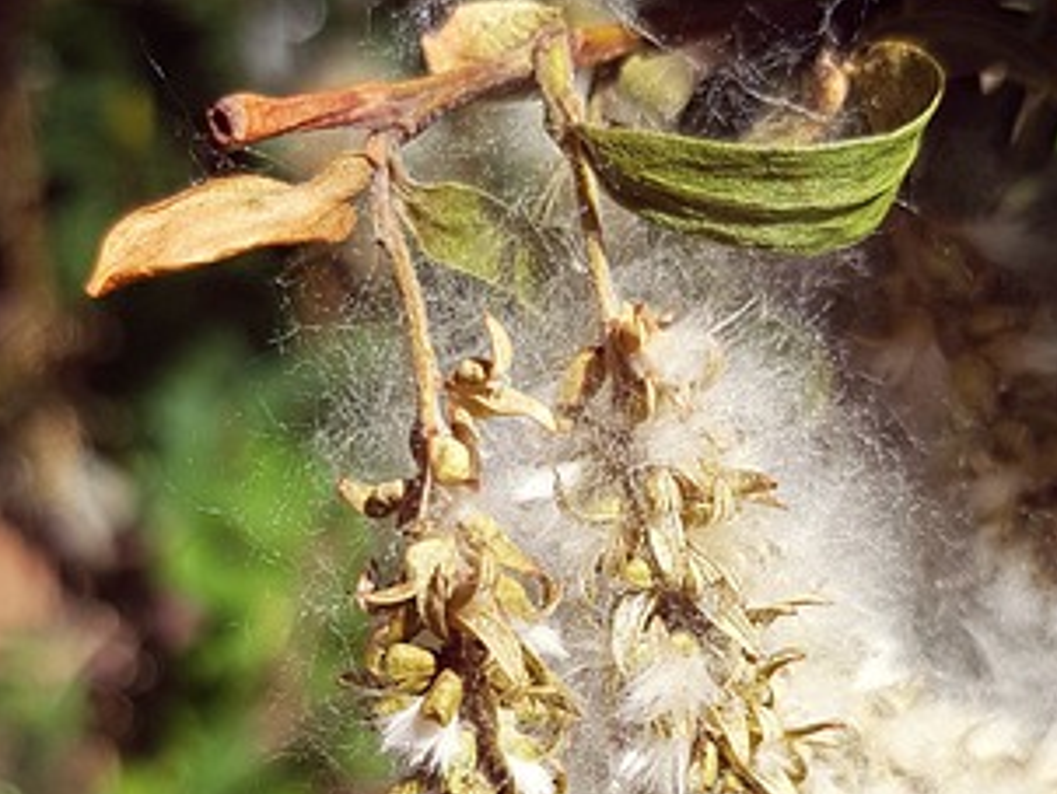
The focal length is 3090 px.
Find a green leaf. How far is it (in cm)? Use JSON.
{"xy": [778, 173], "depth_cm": 16.0}
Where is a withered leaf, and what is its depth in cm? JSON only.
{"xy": [229, 222], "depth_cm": 15.4}
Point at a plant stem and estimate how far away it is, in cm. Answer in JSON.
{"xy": [411, 313], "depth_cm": 15.7}
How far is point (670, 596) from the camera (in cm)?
16.2
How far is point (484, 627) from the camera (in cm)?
15.6
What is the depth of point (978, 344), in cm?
19.1
